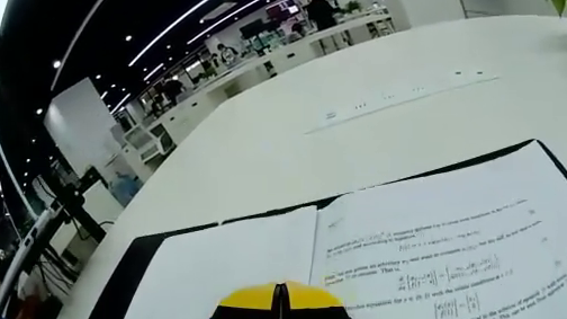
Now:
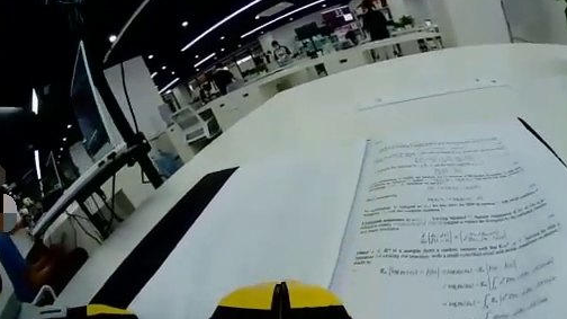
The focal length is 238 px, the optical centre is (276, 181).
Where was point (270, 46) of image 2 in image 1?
[217, 49]
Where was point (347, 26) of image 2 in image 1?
[292, 18]
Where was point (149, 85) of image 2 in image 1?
[98, 108]
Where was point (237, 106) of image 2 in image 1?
[187, 117]
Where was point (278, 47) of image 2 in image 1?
[224, 50]
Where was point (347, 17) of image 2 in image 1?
[292, 9]
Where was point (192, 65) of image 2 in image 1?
[142, 79]
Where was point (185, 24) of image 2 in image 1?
[128, 38]
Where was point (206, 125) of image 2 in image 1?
[159, 141]
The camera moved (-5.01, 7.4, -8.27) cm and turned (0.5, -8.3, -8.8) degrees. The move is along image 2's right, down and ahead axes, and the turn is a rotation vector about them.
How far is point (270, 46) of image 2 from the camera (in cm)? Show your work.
Same point in image 1: (217, 49)
Lens distortion: too large to triangulate
Depth by eye ≈ 540.0 cm
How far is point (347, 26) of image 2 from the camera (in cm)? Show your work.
Same point in image 1: (292, 18)
Lens distortion: too large to triangulate
Depth by eye ≈ 394.2 cm
